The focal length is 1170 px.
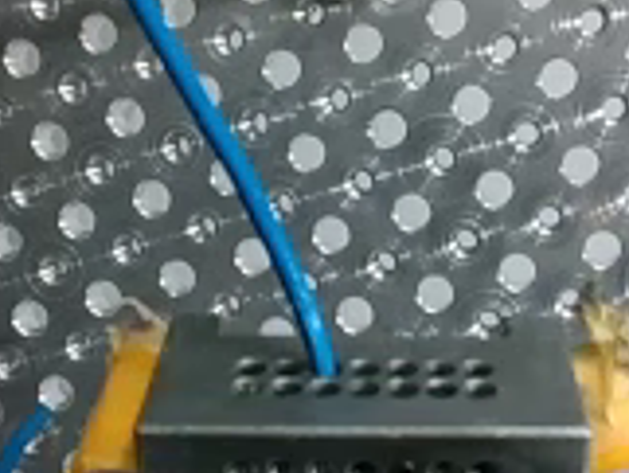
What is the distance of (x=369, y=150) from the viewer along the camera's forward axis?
0.286 metres

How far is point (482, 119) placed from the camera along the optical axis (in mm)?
282

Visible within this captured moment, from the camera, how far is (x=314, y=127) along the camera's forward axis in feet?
0.941

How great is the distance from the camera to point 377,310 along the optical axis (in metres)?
0.291

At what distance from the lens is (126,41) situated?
0.291 metres

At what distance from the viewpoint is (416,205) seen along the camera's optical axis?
0.285 meters

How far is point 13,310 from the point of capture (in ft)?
0.996

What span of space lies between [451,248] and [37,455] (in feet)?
0.397

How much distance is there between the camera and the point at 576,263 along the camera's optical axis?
0.283 meters

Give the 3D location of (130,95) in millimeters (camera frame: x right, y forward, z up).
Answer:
(-45, 292, 34)

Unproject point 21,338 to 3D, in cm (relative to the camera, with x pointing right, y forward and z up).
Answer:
(-7.5, 30.4, -2.6)

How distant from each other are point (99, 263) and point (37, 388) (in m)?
0.038

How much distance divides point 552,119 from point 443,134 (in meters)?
0.026

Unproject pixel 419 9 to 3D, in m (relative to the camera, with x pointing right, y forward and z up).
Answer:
(0.025, 0.280, 0.053)

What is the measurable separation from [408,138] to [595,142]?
45 mm

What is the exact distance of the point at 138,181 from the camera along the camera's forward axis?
0.294 metres

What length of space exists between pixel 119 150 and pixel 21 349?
0.190 feet

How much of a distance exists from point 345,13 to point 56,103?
0.074 m
